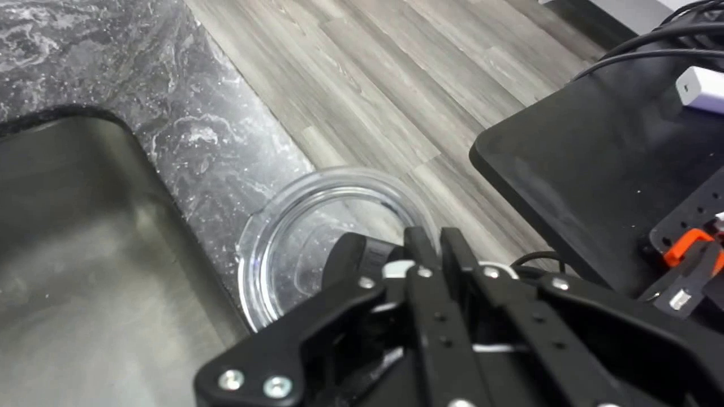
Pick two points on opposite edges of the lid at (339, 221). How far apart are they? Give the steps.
True size ≈ 8.7 cm
Opposite edges: (238, 275), (405, 186)
Apparent size = √((405 − 238)² + (275 − 186)²) = 189 px
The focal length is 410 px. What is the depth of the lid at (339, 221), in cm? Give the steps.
Distance = focal length × true size ÷ apparent size = 410 × 8.7 ÷ 189 = 18.9 cm
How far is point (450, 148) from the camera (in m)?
1.328
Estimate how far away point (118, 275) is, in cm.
34.3
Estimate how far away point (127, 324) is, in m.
0.327
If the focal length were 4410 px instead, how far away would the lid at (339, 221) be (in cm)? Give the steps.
Distance = focal length × true size ÷ apparent size = 4410 × 8.7 ÷ 189 = 203.0 cm
